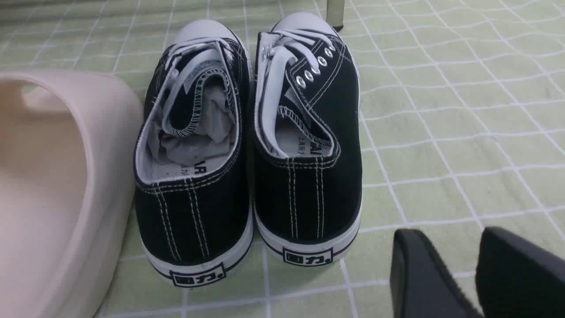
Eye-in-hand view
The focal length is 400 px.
<question>How far off is the surface at (328,49) from whoever took this picture? Use m. Just the number.</question>
<answer>0.294</answer>
<question>What is the direct line distance between the surface at (107,202) and the surface at (355,284)? Use m. Just the number.</question>
<answer>0.165</answer>
<question>Tell me how far it is between the surface at (3,109) and the surface at (242,253). Use m. Just the number.</question>
<answer>0.197</answer>
